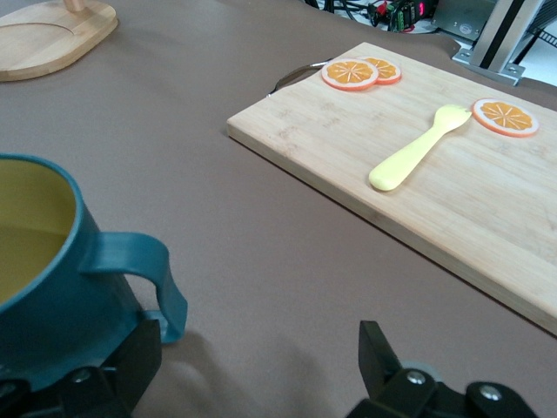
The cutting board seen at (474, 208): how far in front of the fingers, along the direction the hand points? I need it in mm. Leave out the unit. 83
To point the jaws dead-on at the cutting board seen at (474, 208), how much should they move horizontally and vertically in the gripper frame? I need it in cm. right by 15.0 and up by 5.8
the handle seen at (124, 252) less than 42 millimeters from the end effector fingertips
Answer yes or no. No
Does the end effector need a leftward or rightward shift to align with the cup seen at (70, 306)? left
